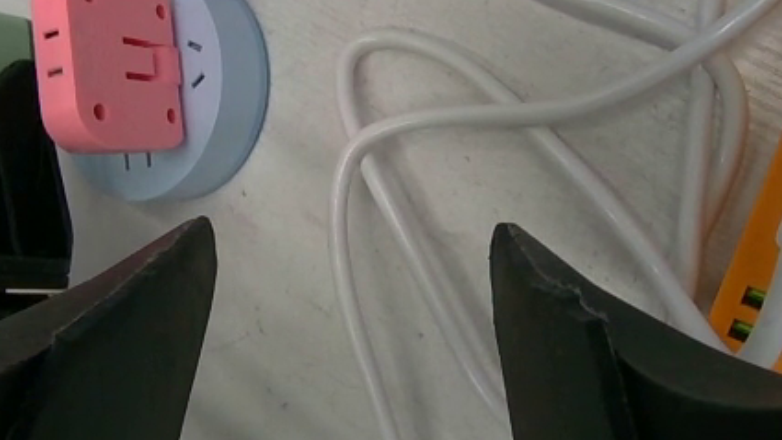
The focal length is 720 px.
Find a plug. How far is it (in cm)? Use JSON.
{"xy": [109, 57], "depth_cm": 24.1}
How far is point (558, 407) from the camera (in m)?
0.096
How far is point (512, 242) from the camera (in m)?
0.132
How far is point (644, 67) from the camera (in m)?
0.206
